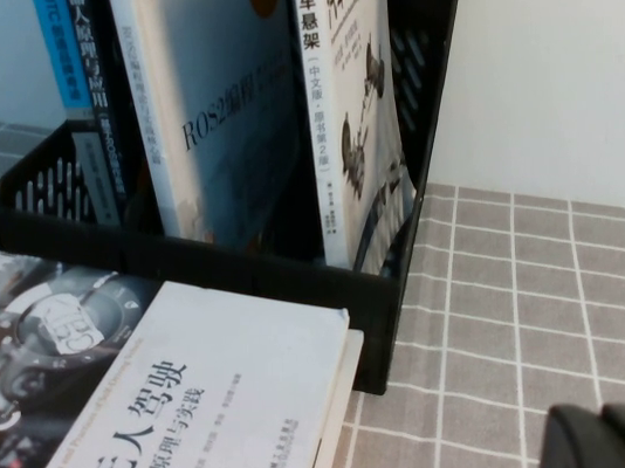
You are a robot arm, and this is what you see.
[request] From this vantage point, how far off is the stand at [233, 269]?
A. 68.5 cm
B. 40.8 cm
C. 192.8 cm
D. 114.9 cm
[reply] B
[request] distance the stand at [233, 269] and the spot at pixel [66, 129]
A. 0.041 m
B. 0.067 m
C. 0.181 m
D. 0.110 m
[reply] C
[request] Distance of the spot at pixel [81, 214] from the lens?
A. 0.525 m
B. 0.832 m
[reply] A
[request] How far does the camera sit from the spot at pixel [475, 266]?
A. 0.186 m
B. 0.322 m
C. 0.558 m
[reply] C
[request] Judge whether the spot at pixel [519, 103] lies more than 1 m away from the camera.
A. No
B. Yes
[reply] A
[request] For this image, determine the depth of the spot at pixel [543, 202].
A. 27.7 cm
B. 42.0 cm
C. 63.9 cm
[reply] C
